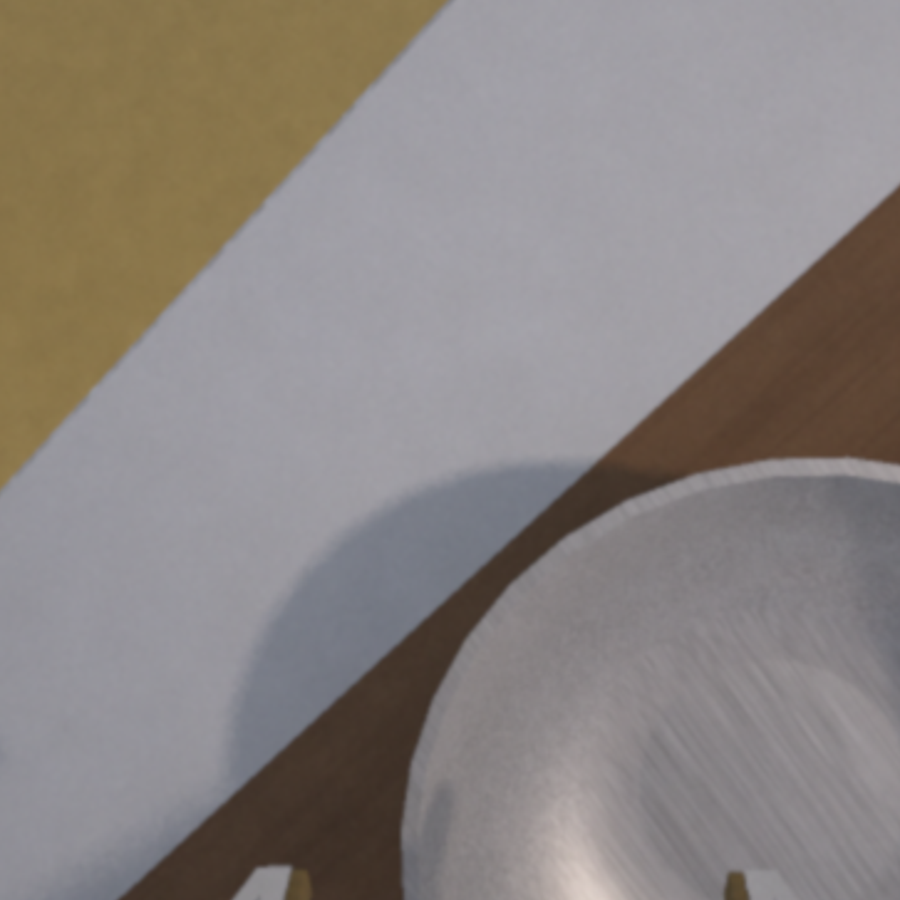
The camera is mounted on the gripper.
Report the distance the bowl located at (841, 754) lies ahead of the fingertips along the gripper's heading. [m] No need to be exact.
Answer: 0.06 m.
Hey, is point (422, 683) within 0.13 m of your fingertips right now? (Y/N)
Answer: Y.
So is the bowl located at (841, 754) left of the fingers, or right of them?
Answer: Right.
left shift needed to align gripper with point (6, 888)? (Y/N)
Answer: Y.
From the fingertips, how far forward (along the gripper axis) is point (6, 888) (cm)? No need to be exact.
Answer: 6 cm.
